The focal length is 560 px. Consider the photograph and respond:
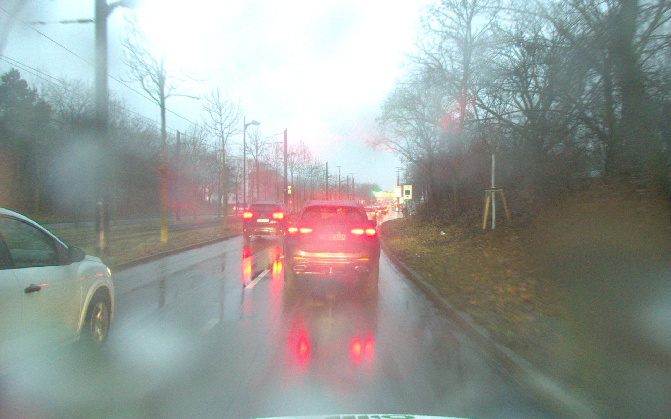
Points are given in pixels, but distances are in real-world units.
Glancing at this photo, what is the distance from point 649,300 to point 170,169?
1641 centimetres

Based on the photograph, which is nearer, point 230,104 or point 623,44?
point 623,44

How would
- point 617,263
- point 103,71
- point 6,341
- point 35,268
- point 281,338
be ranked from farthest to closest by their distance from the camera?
point 103,71
point 281,338
point 617,263
point 35,268
point 6,341

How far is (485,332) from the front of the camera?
6.50 metres

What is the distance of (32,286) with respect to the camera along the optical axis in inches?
177

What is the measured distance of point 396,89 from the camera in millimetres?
27291

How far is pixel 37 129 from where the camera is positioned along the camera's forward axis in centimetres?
2950

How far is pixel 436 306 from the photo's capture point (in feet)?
29.2

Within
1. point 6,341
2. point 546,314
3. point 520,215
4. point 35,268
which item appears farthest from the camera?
point 520,215

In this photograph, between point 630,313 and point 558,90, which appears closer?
point 630,313

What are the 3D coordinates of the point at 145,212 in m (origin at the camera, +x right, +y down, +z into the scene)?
(-25.96, 0.86, 74.90)

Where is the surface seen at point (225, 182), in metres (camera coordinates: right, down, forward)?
(-6.08, -1.17, 29.63)

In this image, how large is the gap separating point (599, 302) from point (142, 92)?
16489 mm

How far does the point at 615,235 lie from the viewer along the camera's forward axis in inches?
369

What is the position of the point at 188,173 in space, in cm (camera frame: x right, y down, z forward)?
(-1624, -328, 6015)

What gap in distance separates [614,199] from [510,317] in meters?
5.28

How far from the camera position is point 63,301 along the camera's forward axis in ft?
16.3

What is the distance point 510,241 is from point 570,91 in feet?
15.8

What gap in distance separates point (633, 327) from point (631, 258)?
1847mm

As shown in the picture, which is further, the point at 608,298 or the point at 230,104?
the point at 230,104

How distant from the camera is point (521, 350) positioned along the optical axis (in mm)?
5557

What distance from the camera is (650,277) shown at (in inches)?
272

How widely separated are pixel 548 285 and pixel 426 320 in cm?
243
